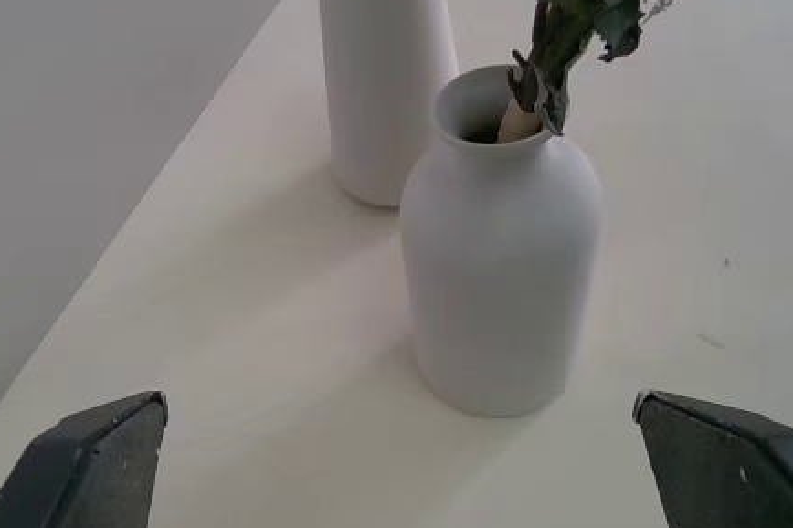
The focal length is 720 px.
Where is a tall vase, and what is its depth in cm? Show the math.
Position in the image: (390, 57)
Opposite edges: (326, 68), (454, 58)
Size in the image = √((454 − 326)² + (68 − 58)²) = 128 px
Physical size ≈ 6.5 cm
Distance from the camera = focal length × physical size ÷ size in the image = 720 × 6.5 ÷ 128 = 36.6 cm
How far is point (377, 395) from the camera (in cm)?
34.8
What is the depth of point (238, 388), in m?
0.366
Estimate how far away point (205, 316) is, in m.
0.399
